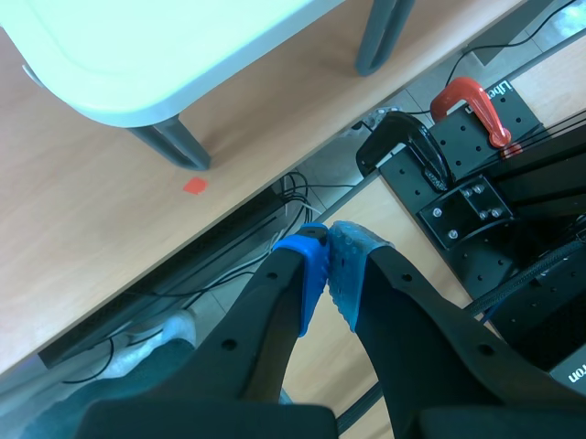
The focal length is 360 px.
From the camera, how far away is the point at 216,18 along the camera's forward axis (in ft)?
0.72

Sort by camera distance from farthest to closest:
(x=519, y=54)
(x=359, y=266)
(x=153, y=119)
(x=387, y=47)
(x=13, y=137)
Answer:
(x=519, y=54) → (x=13, y=137) → (x=387, y=47) → (x=153, y=119) → (x=359, y=266)

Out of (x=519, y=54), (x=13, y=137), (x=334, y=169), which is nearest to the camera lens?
(x=13, y=137)

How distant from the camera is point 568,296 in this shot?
0.41m

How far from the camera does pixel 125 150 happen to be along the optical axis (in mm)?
439

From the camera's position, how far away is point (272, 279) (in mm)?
94

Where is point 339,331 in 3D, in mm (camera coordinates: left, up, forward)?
(-49, -119, 409)

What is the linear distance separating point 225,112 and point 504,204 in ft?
1.08

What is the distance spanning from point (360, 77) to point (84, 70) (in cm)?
32.9

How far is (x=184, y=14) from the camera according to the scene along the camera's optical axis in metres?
0.22

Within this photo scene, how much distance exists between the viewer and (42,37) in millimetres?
211

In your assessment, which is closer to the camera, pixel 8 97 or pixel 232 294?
pixel 8 97

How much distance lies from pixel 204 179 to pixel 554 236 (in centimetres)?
39.2

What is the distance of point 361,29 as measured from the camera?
1.492 ft

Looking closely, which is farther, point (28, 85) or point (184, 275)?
point (184, 275)

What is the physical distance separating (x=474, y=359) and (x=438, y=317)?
0.01 m

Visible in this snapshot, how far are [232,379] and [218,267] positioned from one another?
2.263 feet

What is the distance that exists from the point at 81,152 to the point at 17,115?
0.09 metres

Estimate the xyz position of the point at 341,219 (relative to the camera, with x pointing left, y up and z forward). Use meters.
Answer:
(-0.051, 0.009, 0.413)

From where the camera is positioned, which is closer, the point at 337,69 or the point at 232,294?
the point at 337,69

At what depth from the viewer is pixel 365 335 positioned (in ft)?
0.35

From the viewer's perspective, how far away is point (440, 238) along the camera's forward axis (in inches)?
15.84

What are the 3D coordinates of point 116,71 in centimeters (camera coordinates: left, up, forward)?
(10.7, 9.3, 21.3)
